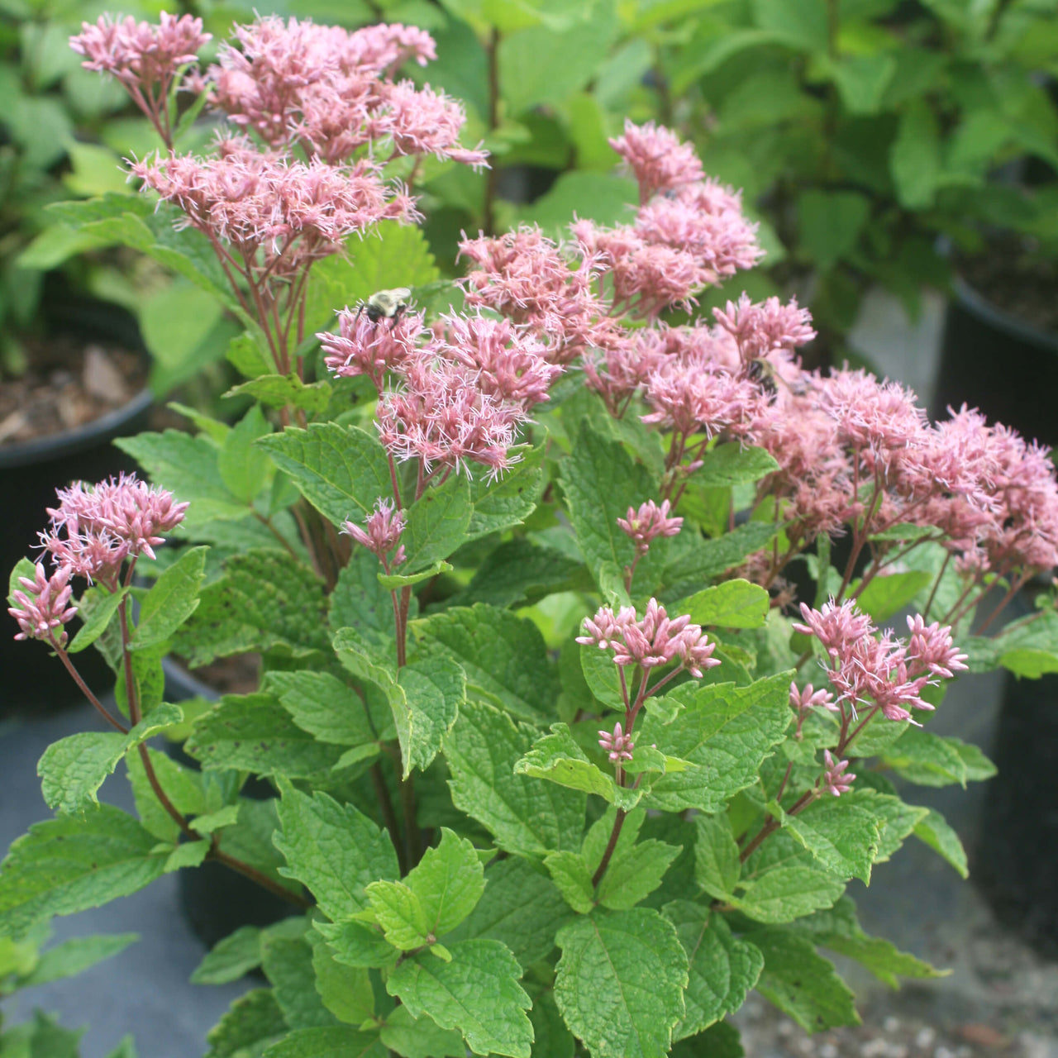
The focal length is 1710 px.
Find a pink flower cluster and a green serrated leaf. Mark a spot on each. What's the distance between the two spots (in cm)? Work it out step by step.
Pink flower cluster: pixel (272, 204), depth: about 76.3 cm
Green serrated leaf: pixel (717, 741), depth: about 73.9 cm
Gap in the image plane: about 30.7 cm
Depth gap = 76.3 - 73.9 = 2.4 cm
Straight-line distance = sqrt(gap in the image plane^2 + depth gap^2) = sqrt(30.7^2 + 2.4^2) = 30.8 cm
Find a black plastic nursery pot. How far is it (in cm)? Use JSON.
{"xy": [215, 880], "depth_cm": 126.7}
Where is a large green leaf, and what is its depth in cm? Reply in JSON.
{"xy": [603, 498], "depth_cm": 80.9}
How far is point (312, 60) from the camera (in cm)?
83.2
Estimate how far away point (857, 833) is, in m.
0.738
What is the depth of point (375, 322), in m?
0.754
